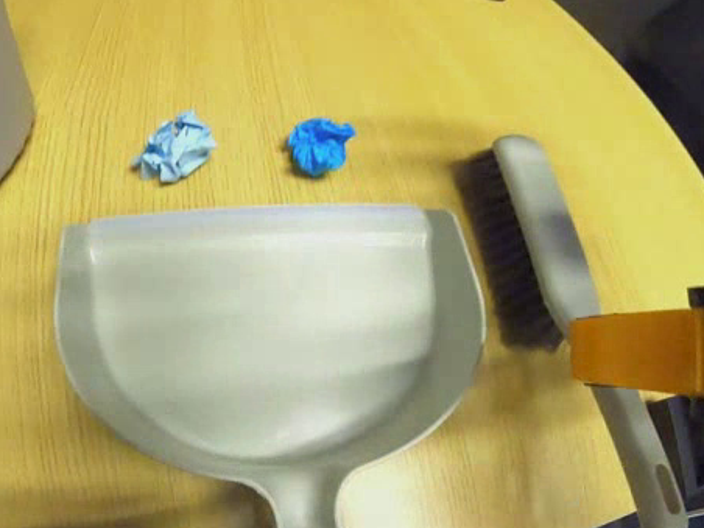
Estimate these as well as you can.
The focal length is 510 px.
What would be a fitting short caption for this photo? Robot tidying up crumpled blue paper
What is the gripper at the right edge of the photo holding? A grey hand brush
The surface at [480, 256] or the dustpan near [271, 323]: which one is farther away from the camera? That would be the surface at [480, 256].
depth of the surface at [164, 58] About 306 mm.
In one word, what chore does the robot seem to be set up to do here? Sweeping
the depth at the surface at [436, 55]? It's roughly 372 mm from the lens.
